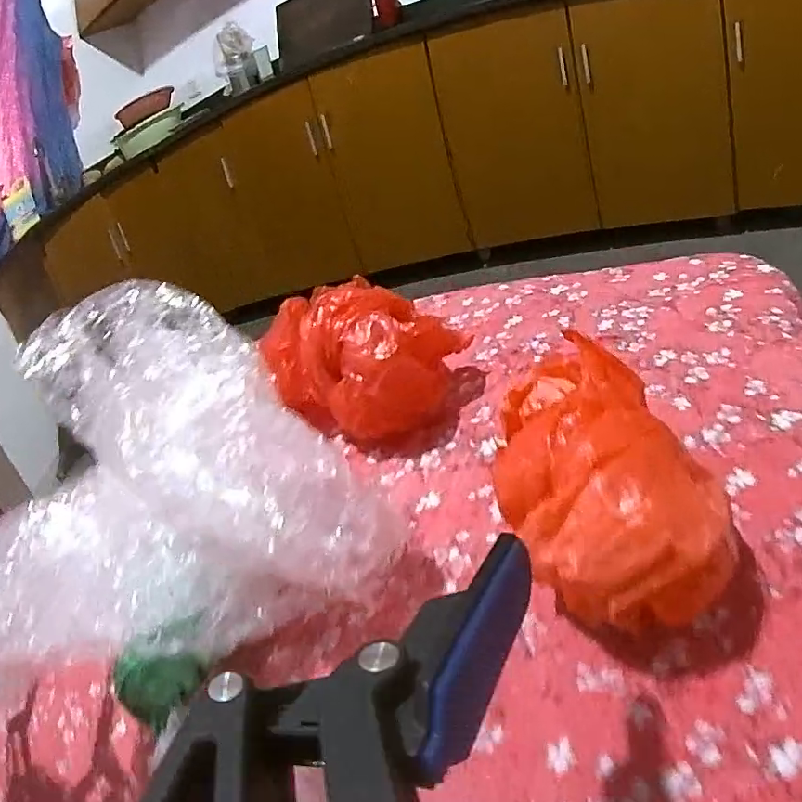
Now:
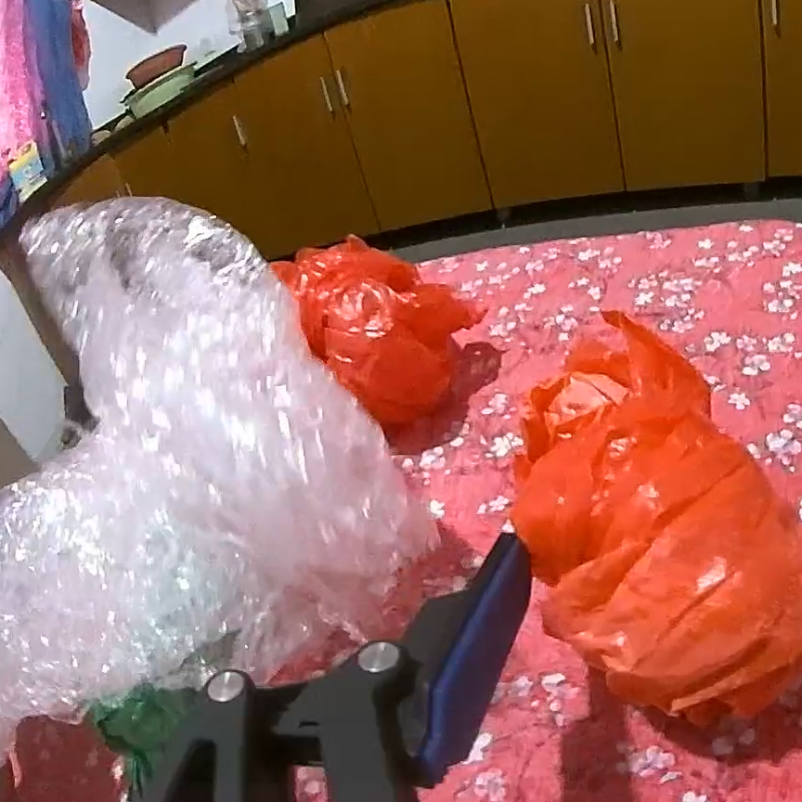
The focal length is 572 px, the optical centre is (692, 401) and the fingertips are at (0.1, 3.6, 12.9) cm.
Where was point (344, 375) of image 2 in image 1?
[355, 392]
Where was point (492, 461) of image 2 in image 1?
[479, 459]
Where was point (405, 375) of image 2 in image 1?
[407, 389]
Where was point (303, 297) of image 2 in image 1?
[321, 327]
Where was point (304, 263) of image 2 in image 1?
[320, 298]
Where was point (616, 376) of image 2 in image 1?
[570, 376]
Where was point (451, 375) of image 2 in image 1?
[444, 392]
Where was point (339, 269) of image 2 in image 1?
[349, 303]
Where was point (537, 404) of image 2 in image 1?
[513, 402]
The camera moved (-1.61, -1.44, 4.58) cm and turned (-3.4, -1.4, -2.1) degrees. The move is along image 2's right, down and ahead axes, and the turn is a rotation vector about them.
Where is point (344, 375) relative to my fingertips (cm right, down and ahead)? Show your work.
Match in image 1: (355, 392)
Lens distortion: too large to triangulate
Estimated depth ≈ 19.0 cm
Right of the camera ≈ -13.4 cm
Down from the camera ≈ -1.0 cm
Offset = (right, down, depth) − fingertips = (-13.4, -1.0, 19.0) − (0.1, 3.6, 12.9) = (-13.5, -4.6, 6.1) cm
Would the fingertips close on that exact spot? no
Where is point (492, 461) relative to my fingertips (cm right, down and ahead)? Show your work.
Match in image 1: (479, 459)
Lens distortion: small
With the camera's turn undone = (479, 459) rotated by (3.4, 1.4, 2.1) degrees = (494, 417)
Disparity in y = 417 − 461 = -44 px
Pixels from centre = 417 − 401 = 16 px
Depth = (focal length × move down − pixels from centre × move ahead) / disparity = (572 × (-1.44) − 16 × 4.58) / (-44) = (-823.68 − 73.28) / (-44) = -896.96 / (-44) = 20.4 cm
Right of the camera ≈ -7.5 cm
Down from the camera ≈ 2.3 cm
Offset = (right, down, depth) − fingertips = (-7.5, 2.3, 20.4) − (0.1, 3.6, 12.9) = (-7.6, -1.3, 7.5) cm
Would the fingertips close on that exact spot? no
